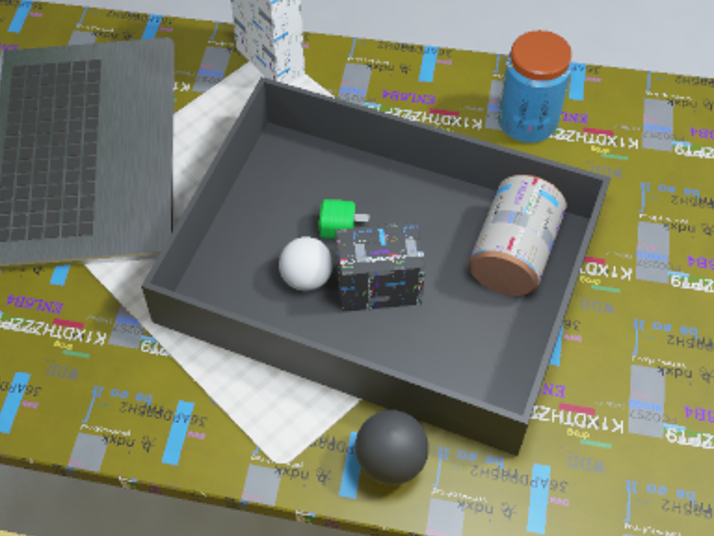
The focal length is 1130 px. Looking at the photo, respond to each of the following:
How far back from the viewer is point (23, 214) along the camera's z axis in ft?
4.12

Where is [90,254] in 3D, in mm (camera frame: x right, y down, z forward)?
(-294, -15, 1230)

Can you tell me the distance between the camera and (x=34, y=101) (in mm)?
1345

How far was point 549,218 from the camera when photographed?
1.19m

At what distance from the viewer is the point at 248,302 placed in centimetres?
120.8

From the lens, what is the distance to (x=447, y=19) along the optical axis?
7.683ft

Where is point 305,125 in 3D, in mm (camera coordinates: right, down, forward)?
(-60, -166, 1317)

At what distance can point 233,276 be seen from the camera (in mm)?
1226

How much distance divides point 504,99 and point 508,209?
0.17m

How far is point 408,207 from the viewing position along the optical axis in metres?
1.27

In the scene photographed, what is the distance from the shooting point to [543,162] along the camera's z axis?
1217mm

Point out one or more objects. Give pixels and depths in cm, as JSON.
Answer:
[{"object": "ball", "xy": [305, 263], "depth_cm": 117.3}, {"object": "jar", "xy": [534, 86], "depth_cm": 124.2}, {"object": "box", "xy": [264, 0], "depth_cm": 125.5}, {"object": "can", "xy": [517, 235], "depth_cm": 116.6}]
